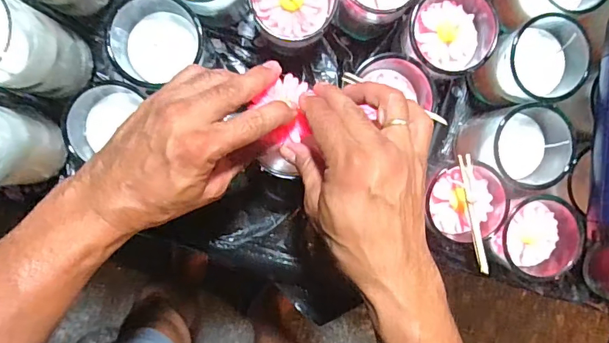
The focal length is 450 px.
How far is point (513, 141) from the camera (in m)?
0.387
